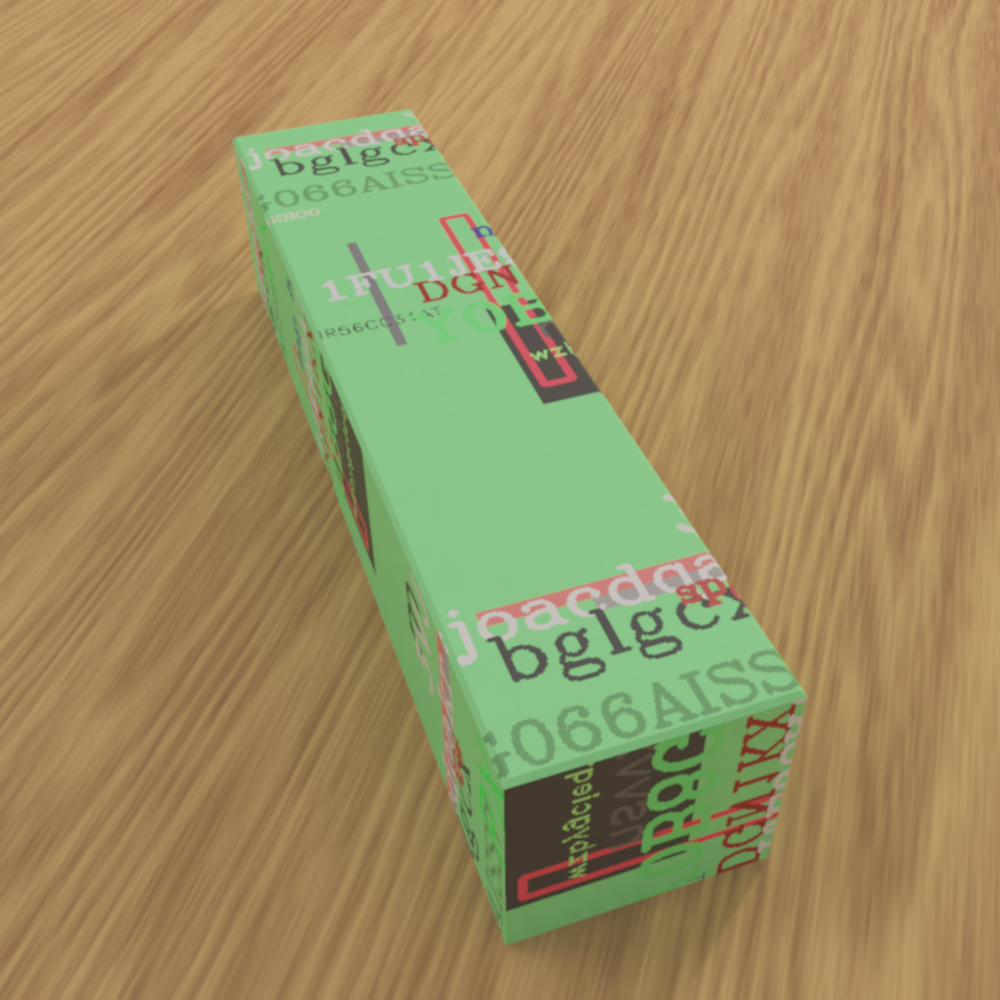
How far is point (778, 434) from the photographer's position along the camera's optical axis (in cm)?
25.7

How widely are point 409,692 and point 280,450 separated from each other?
70 millimetres

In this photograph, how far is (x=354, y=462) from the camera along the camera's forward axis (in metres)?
0.21

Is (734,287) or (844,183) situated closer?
(734,287)

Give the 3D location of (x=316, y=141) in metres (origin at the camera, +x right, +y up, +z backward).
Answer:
(-0.040, 0.079, -0.271)

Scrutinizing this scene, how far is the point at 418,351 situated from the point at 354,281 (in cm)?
2.6

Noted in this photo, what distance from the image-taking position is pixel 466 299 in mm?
224

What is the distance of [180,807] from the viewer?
192 mm

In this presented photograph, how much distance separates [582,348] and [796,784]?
120 millimetres

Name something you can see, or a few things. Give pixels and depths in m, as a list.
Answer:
- box (514, 540): 0.178 m

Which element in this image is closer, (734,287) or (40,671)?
(40,671)

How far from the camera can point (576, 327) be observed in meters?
0.29

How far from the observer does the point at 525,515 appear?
7.16 inches

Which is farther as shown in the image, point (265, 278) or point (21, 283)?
point (21, 283)

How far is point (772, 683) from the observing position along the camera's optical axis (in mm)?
158

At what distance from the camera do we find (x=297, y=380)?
10.30 inches

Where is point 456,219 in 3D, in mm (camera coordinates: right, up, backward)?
(-9, 56, -245)

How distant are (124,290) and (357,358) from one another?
0.374 ft
